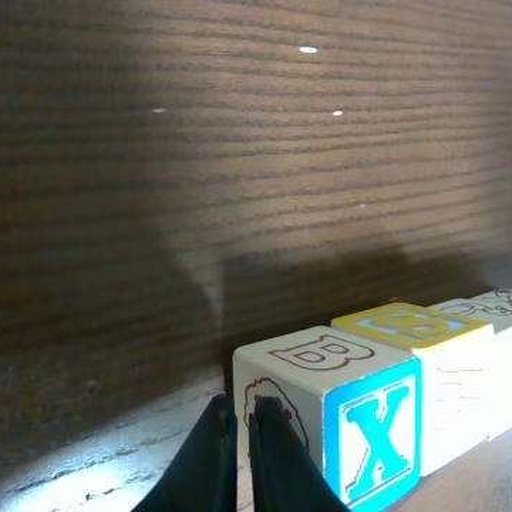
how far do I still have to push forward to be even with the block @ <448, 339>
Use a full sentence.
Only counting the approach direction, the block @ <448, 339> is forward of the fingertip plane by 0.014 meters.

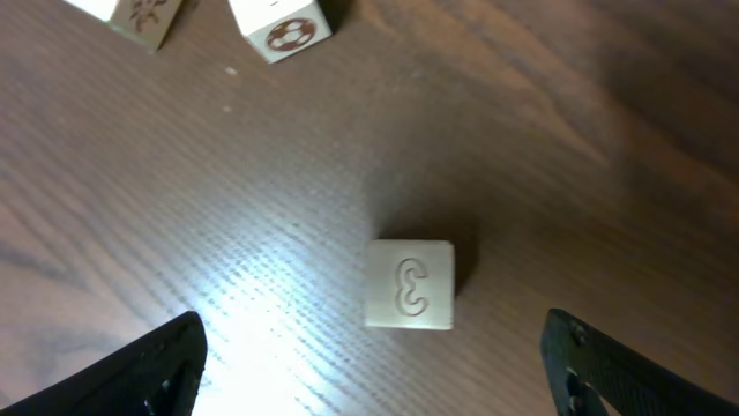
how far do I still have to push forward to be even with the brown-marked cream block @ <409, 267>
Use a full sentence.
Only counting the approach direction, the brown-marked cream block @ <409, 267> is forward of the fingertip plane by 0.040 meters.

